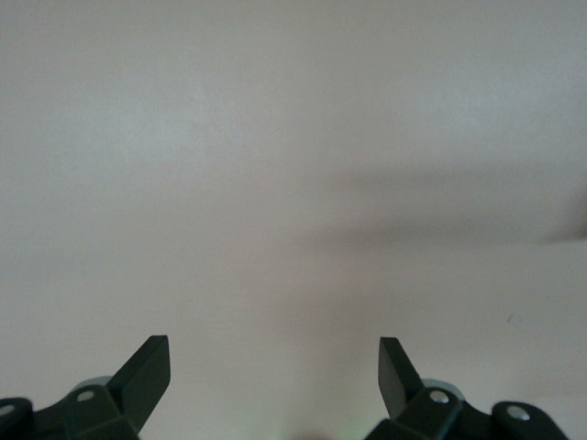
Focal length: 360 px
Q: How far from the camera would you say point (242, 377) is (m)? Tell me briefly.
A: The estimated depth of point (242, 377) from the camera is 0.668 m.
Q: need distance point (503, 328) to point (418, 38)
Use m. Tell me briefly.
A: The segment joining point (503, 328) and point (418, 38) has a length of 0.540 m.
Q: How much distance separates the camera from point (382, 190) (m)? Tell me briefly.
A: Along the camera's viewing axis, point (382, 190) is 0.606 m out.
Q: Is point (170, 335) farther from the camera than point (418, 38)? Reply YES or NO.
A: YES
